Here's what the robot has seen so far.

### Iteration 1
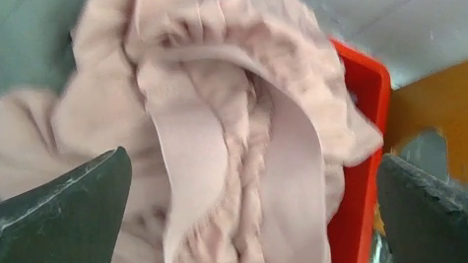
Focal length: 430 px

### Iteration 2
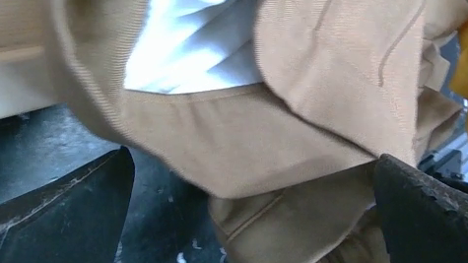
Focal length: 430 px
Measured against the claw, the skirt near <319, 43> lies right.
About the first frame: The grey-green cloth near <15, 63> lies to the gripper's left.
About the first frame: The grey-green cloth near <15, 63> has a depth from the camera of 0.30 m.
